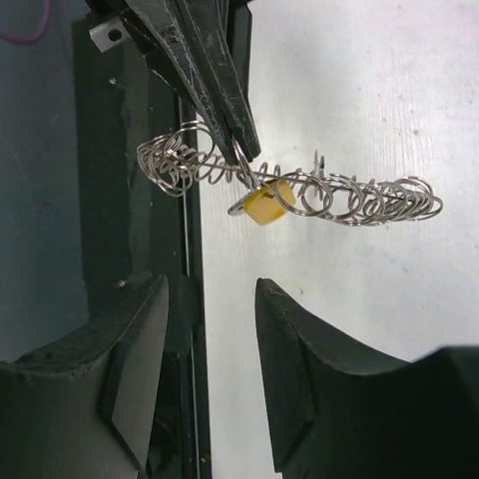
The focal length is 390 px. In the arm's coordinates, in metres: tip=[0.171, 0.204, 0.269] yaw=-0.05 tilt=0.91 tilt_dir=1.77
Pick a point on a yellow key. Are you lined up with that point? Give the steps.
Yellow key: pixel (261, 205)
Where the gripper would land if lowered vertically: (292, 257)
Error right in the image ~ 0.018 m, ignoring height (the point only appears left of the landing spot because of the viewpoint)
Error up in the image ~ 0.032 m
Image right, in the arm's axes = (cos(yaw), sin(yaw)) = (cos(-0.05), sin(-0.05)) = (0.999, -0.050)
Image up, in the arm's axes = (-sin(yaw), cos(yaw)) = (0.050, 0.999)
Move = error right * image right + error up * image up = 0.018 * (0.999, -0.050) + 0.032 * (0.050, 0.999) = (0.020, 0.031) m
Goal = tip + move = (0.171, 0.204) + (0.020, 0.031) = (0.191, 0.235) m
Length of the move = sqrt(0.020**2 + 0.031**2) = 0.037 m
Lined up (within 0.02 m)? 0.037 >= 0.02, so no
